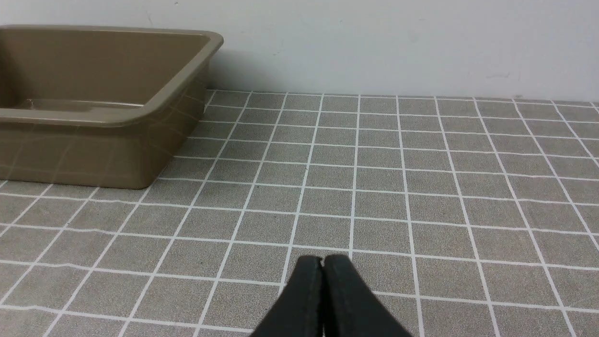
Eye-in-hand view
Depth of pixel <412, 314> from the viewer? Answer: roughly 0.296m
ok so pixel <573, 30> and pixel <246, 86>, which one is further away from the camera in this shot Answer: pixel <246, 86>
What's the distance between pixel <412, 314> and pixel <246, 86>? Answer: roughly 0.420m
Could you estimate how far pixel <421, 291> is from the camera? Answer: roughly 0.313m
